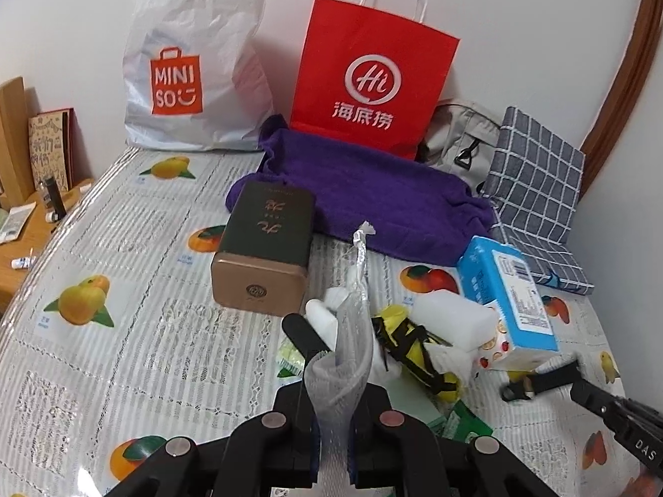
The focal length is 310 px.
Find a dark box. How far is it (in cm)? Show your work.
Pixel: (267, 244)
Endpoints: (221, 240), (309, 255)
Apparent span = √((309 - 221)² + (255 - 240)²) = 89 px
True span ≈ 7.6 cm
Depth = focal length · true span / apparent span = 310 · 7.6 / 89 = 26.5 cm
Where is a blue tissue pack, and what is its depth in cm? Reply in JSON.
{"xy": [510, 299], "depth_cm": 29.4}
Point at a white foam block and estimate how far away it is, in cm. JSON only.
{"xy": [455, 317], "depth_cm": 27.4}
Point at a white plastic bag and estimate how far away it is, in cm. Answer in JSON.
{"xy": [194, 59], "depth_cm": 28.9}
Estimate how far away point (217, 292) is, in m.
0.260
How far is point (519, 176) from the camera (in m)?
0.438
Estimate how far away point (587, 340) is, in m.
0.378
